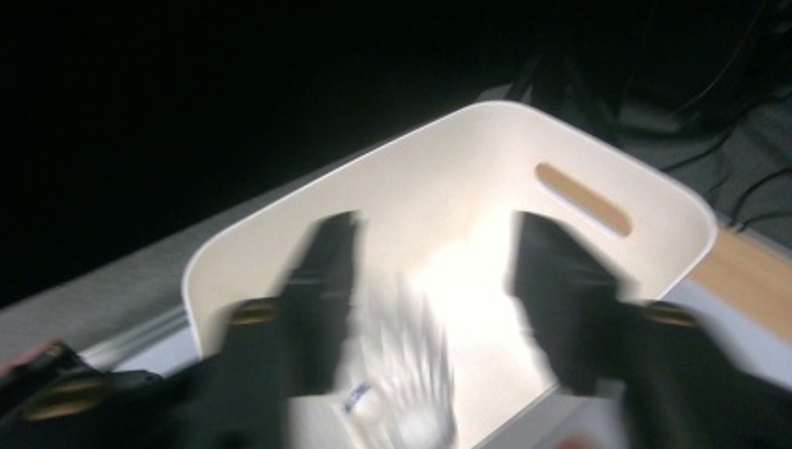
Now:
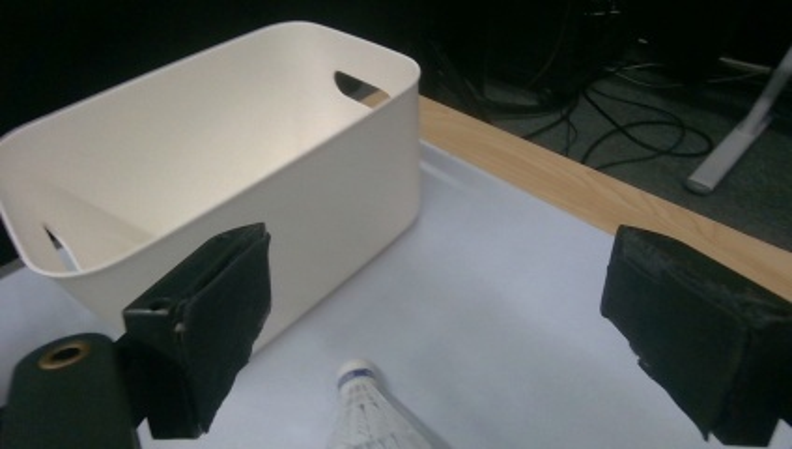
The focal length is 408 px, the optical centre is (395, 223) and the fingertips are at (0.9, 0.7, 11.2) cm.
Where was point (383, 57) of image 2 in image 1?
[632, 174]
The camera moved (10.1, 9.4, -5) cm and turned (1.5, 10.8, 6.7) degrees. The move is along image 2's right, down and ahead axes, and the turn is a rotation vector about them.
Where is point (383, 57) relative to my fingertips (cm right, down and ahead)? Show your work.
Same point in image 1: (632, 174)
Lens distortion: small
Without the rotation = (632, 174) rotated by (-1.5, -10.8, -6.7) degrees = (532, 168)
Parallax in x = 532 - 383 = 149 px
Pixels from centre = 532 - 395 = 137 px
Depth = (focal length × move right - pixels from centre × move ahead) / parallax = (408 × 10.1 - 137 × (-5)) / 149 = (4120.8 - (-685)) / 149 = 4805.8 / 149 = 32.3 cm
Right of the camera = (x - centre x) × depth / focal length = (383 - 395) × 32.3 / 408 = -0.9 cm
Down from the camera = (y - centre y) × depth / focal length = (57 - 223) × 32.3 / 408 = -13.1 cm
From the fingertips = (right, down, depth) - fingertips = (-0.9, -13.1, 32.3) - (0.9, 0.7, 11.2) = (-1.8, -13.8, 21.1) cm
If I closed now, would that point be between the fingertips? no
